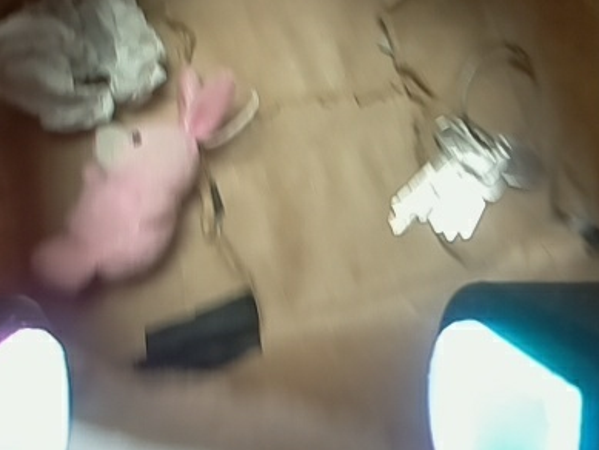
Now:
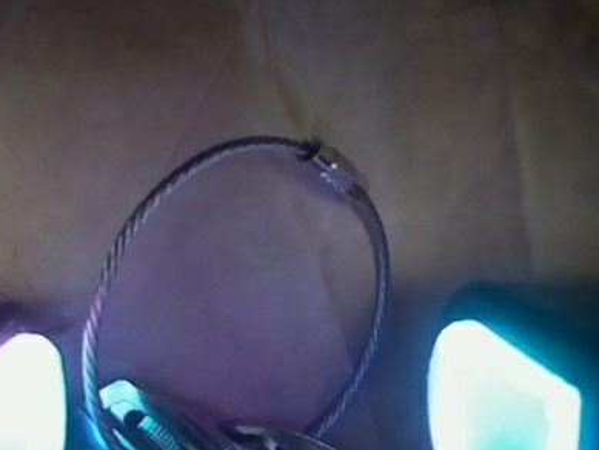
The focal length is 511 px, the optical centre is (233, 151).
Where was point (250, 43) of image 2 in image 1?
[490, 22]
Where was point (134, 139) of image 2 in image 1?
[455, 49]
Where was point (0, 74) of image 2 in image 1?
[417, 31]
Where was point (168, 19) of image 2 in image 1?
[465, 15]
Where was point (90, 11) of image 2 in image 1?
[442, 14]
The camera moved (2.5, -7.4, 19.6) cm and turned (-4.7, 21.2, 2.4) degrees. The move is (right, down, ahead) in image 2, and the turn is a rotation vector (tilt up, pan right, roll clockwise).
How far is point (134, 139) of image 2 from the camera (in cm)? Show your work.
In image 1: (455, 49)
Lens distortion: small
Corrected for the turn = (455, 49) rotated by (4.7, -21.2, -2.4) degrees = (251, 10)
Disparity in y = 10 - 139 = -129 px
Pixels from centre = 10 - 151 = -141 px
Depth = (focal length * move down - pixels from centre * move ahead) / disparity = (511 * (-7.4) - (-141) * 19.6) / (-129) = (-3781.4 - (-2763.6)) / (-129) = -1017.8 / (-129) = 7.9 cm
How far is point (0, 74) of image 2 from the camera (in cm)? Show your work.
In image 1: (417, 31)
Lens distortion: small
Corrected for the turn = (417, 31) rotated by (4.7, -21.2, -2.4) degrees = (217, -10)
Disparity in x = 217 - 0 = 217 px
Pixels from centre = 217 - 233 = -16 px
Depth = (focal length * move right - pixels from centre * move ahead) / disparity = (511 * 2.5 - (-16) * 19.6) / 217 = (1277.5 - (-313.6)) / 217 = 1591.1 / 217 = 7.3 cm
